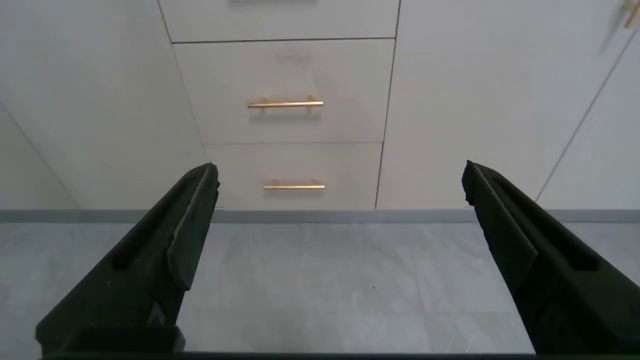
**Question:** Give an estimate of the distance between the surface at (x=280, y=191) and the surface at (x=39, y=164). (in cm) No need to be exact. Don't use digits.
**Answer:** sixty-one centimetres

**Question:** how far away is the surface at (x=280, y=191) from the camera in this shot
(in cm) No need to be exact. Don't use digits.
**Answer:** eighty-six centimetres

**Question:** Figure out the depth difference between the surface at (x=70, y=219) and the closer surface at (x=39, y=164)
(in cm) No need to be exact. Don't use digits.
**Answer:** twenty-one centimetres

**Question:** Checking: how far is the surface at (x=536, y=124) from my camera right now in cm? No need to be exact. Don't use digits.
**Answer:** seventy-three centimetres

**Question:** I want to know how far the surface at (x=533, y=17) is from the camera. (in cm) No need to be exact. Don't use digits.
**Answer:** fifty-six centimetres

**Question:** Compare the surface at (x=75, y=189) with the surface at (x=585, y=105): which one is closer to the camera?
**Answer:** the surface at (x=585, y=105)

**Question:** How far off is the surface at (x=585, y=105) from the surface at (x=75, y=189) in cm? No need to be exact. Don't use digits.
**Answer:** one hundred twenty-six centimetres

